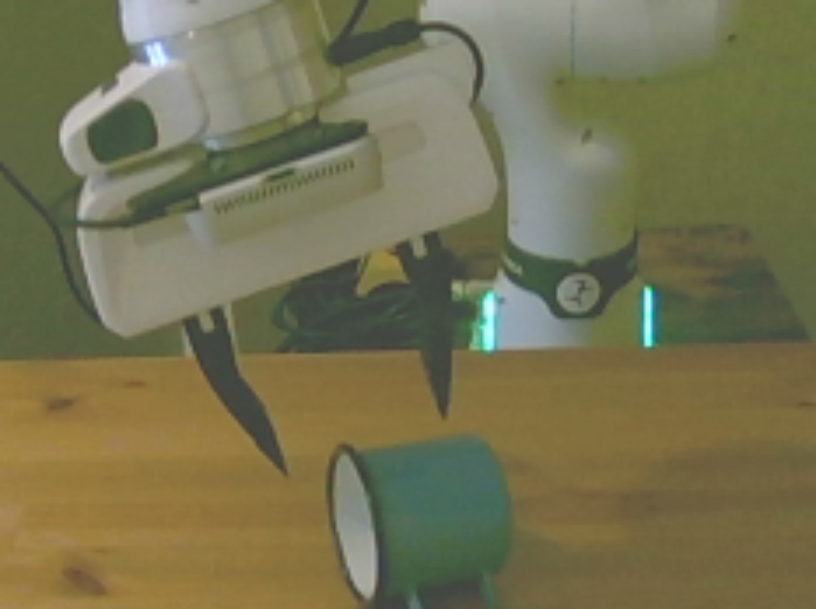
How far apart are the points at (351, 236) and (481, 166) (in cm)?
6.9
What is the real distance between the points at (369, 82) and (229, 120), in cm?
7.1
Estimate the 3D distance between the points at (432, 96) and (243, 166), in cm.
9.3
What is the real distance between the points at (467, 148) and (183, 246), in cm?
14.0
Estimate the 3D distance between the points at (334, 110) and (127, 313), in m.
0.134
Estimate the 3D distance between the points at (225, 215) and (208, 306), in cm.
4.7
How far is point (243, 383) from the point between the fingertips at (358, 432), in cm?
7.0
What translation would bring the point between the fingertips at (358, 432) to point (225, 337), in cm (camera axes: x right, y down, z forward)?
-6.4, -4.5, -4.4
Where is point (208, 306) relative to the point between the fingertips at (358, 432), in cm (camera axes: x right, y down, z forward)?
-7.2, -6.0, -5.2
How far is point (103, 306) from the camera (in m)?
0.636
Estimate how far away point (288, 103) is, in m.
0.592
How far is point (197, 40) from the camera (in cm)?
57.4
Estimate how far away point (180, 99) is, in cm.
58.6
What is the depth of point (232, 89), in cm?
58.3
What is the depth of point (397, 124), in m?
0.629
